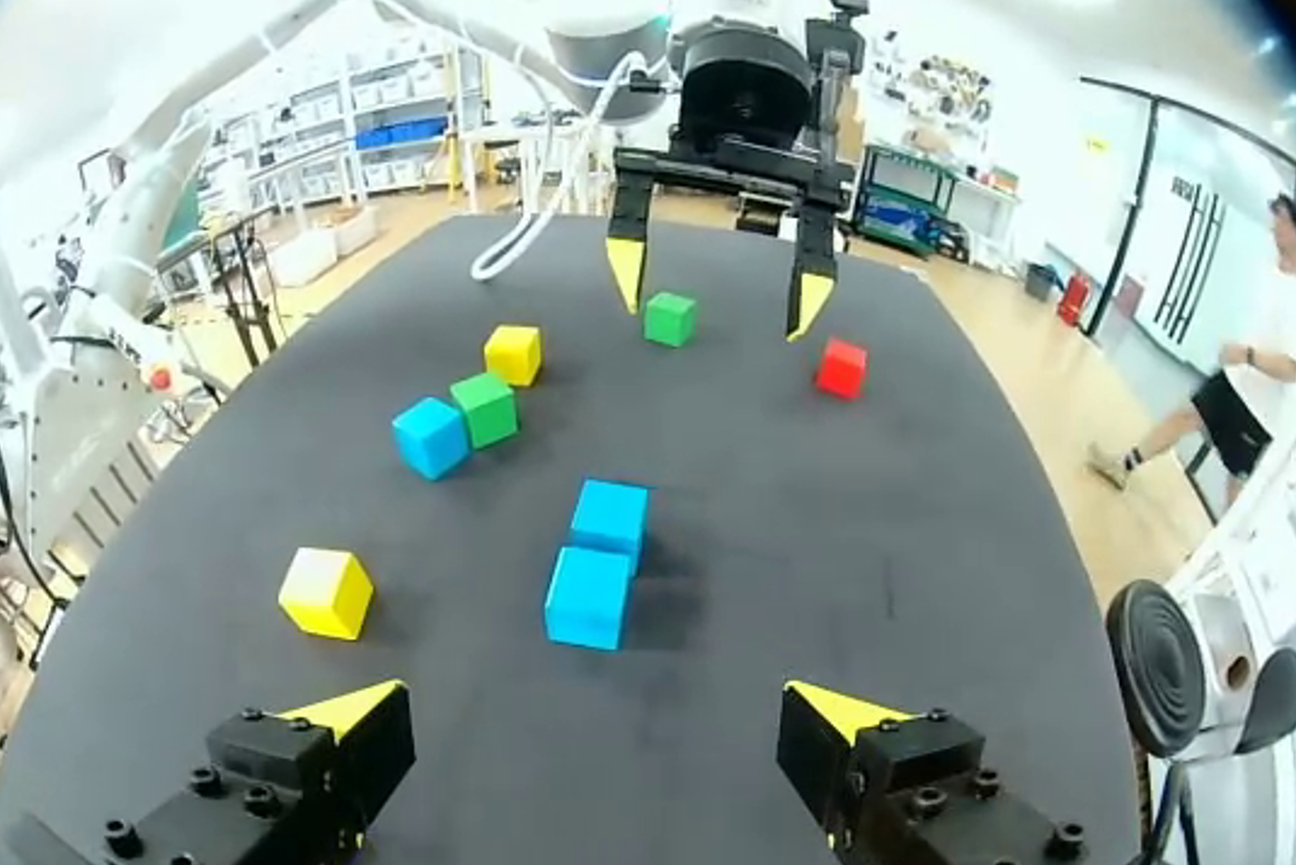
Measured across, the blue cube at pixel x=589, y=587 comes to 3.1 centimetres.
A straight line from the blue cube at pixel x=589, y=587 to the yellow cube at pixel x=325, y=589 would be 11.3 centimetres long.
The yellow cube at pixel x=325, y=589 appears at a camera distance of 19.1 centimetres.
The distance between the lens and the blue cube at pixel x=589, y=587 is 20.0 centimetres.
